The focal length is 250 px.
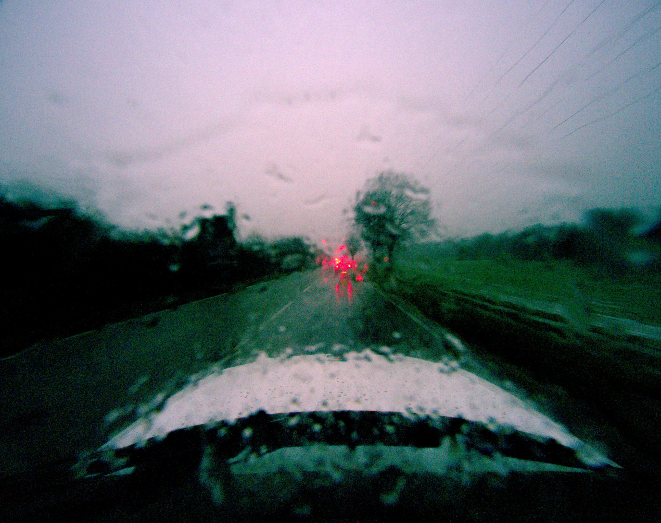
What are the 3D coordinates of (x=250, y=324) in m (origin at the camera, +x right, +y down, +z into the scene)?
(-2.10, 1.57, 6.15)

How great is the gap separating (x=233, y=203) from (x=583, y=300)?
86.6 ft

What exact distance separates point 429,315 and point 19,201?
1740 cm

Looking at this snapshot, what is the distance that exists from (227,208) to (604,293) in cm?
3177

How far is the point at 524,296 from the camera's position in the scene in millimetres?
20110

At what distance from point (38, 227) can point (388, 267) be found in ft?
83.3

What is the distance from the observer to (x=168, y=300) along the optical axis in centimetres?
990

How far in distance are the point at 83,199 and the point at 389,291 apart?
13.7 meters

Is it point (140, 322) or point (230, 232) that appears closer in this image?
point (140, 322)

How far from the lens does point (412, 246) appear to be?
2297 cm

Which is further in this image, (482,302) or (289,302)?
(482,302)

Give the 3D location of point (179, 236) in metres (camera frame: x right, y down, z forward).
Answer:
(-19.13, -2.90, 30.41)

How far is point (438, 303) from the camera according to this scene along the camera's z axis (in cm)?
839

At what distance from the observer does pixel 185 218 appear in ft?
101

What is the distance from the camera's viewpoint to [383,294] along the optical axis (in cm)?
1104

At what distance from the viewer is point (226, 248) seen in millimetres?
18154

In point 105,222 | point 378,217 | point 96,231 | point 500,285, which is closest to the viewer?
point 105,222

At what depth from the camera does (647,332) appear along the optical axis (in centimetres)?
1055

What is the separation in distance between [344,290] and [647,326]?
17474 mm

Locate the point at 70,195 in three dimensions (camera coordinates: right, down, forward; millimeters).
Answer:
(-10575, -2537, 9862)

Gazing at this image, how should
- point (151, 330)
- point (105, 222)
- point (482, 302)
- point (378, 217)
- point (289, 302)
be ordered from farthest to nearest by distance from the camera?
1. point (378, 217)
2. point (482, 302)
3. point (105, 222)
4. point (289, 302)
5. point (151, 330)

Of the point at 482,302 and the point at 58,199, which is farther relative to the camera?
the point at 482,302

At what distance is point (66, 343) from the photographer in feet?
15.9
